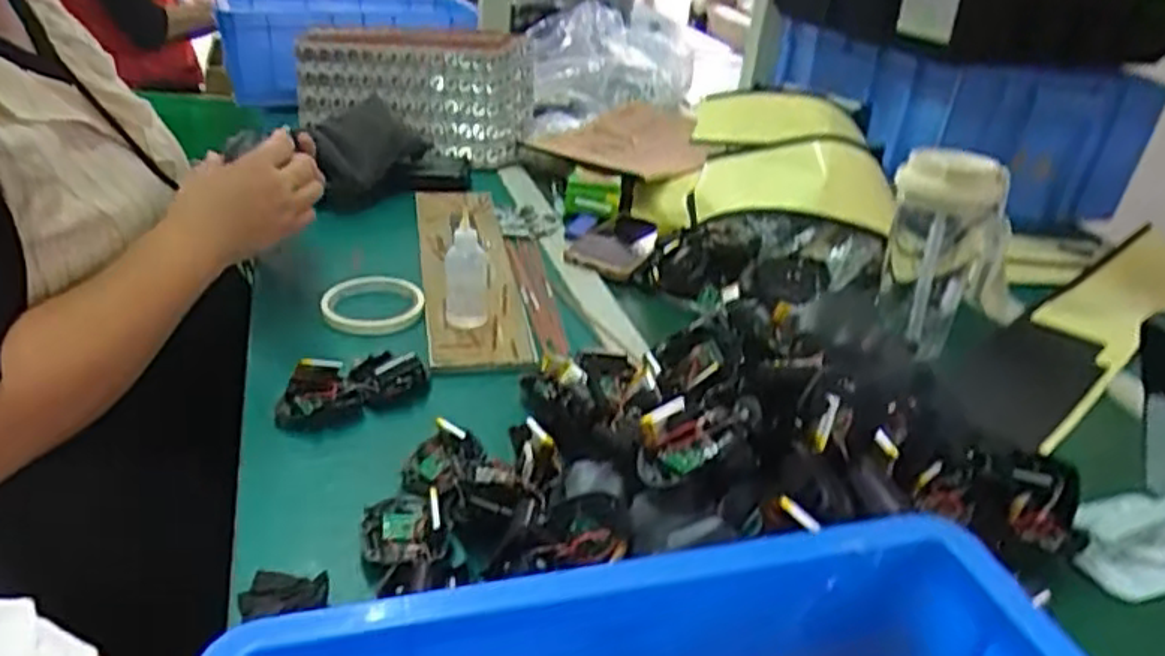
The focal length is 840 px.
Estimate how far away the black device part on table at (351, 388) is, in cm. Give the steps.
Edges: (279, 398), (429, 385)
Real size ≈ 11.6 cm
Apparent size = √((429 − 279)² + (398 − 385)²) = 151 px
Depth = focal length × real size ÷ apparent size = 840 × 11.6 ÷ 151 = 64.5 cm
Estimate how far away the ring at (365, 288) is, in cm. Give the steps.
Edges: (319, 305), (424, 305)
Real size ≈ 9.6 cm
Apparent size = 424 − 319 = 105 px
Depth = focal length × real size ÷ apparent size = 840 × 9.6 ÷ 105 = 76.8 cm
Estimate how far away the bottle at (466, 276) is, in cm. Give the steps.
Edges: (464, 209), (468, 330)
Real size ≈ 10.6 cm
Apparent size = √((468 − 464)² + (330 − 209)²) = 121 px
Depth = focal length × real size ÷ apparent size = 840 × 10.6 ÷ 121 = 73.6 cm
